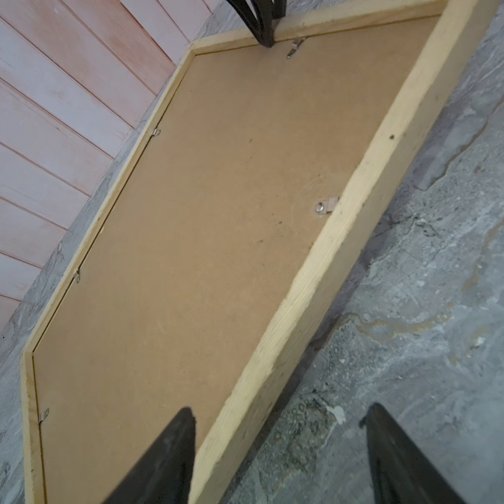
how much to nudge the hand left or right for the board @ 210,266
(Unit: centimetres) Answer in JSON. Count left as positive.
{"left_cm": 4.7}

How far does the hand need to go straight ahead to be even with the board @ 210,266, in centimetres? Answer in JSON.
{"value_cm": 11.8}

